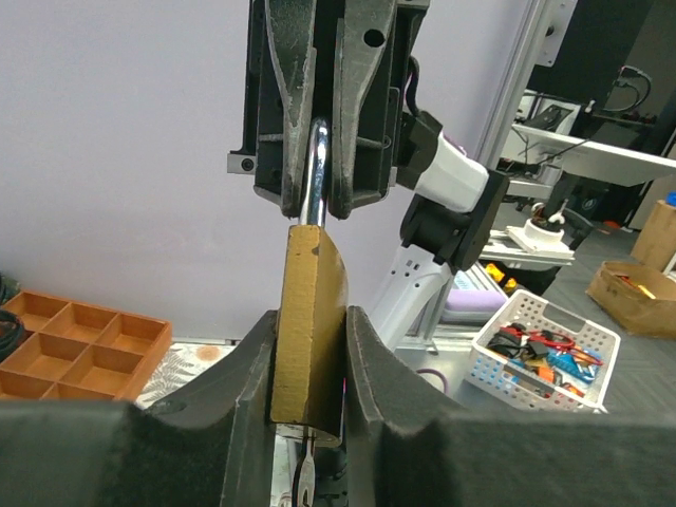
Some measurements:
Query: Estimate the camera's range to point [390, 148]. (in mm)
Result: ~206 millimeters
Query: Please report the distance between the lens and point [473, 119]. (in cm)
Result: ~76.1 centimeters
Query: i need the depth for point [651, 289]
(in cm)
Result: ~304.4 centimeters
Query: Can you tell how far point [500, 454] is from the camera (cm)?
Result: ~3.3 centimeters
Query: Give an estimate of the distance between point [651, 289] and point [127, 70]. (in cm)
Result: ~341.0 centimeters
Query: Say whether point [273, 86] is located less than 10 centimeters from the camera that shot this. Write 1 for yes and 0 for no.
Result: 0
